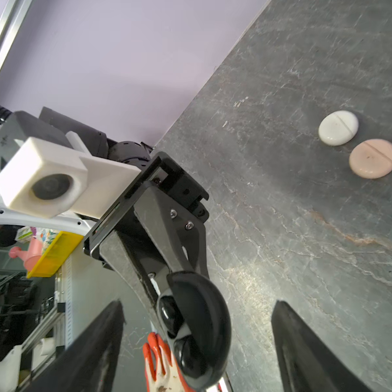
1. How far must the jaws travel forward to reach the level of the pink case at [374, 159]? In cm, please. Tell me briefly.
Close to 20.3 cm.
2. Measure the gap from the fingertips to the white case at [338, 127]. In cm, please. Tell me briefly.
Around 33.4 cm, I'd say.
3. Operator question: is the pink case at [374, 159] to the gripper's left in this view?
no
